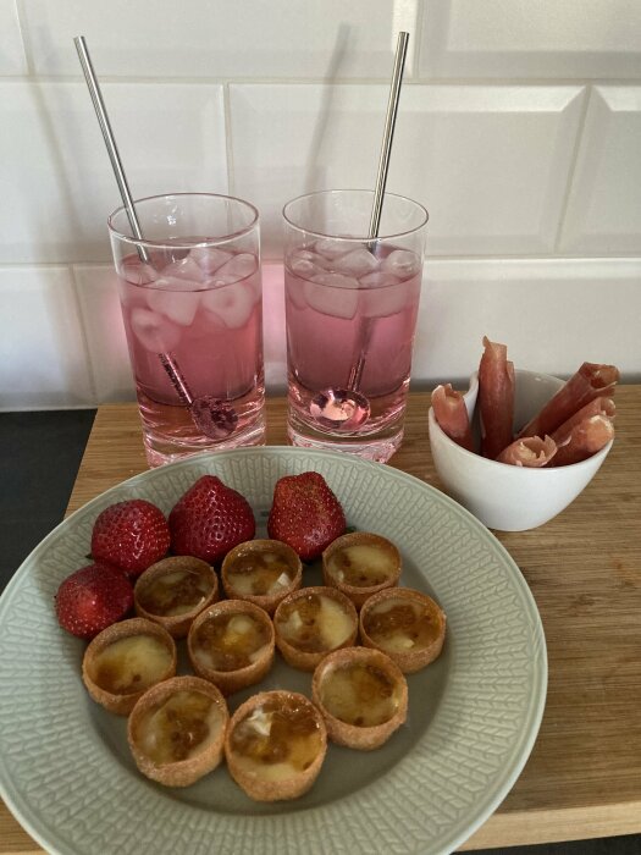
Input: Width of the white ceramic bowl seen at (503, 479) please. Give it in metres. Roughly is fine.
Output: Around 0.08 meters.
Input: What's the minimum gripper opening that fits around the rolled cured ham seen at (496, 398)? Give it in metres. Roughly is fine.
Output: Around 0.02 meters.
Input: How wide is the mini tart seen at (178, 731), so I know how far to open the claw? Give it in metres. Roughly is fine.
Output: Around 0.05 meters.
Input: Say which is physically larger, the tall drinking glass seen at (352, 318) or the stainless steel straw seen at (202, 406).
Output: The stainless steel straw.
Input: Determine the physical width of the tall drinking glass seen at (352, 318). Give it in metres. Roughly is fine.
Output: Around 0.07 meters.
